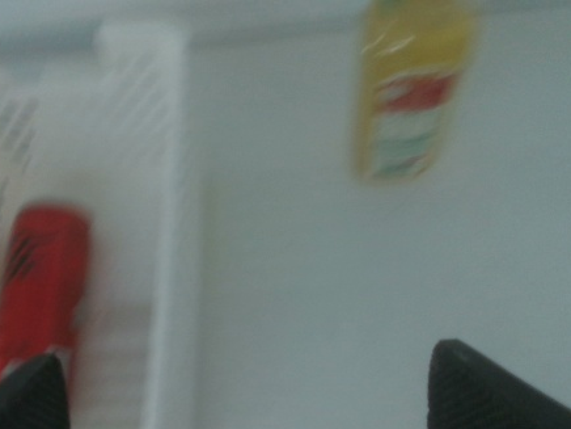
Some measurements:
Along the direction of approach, how far does the yellow bottle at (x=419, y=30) lie ahead of the tips? Use a full sentence.
Answer:
Ignoring sideways offset, the yellow bottle is ahead of the fingertips along the tool axis by 22.7 centimetres.
Is the yellow bottle to your left, gripper-wise? Return a boolean.
Answer:
False
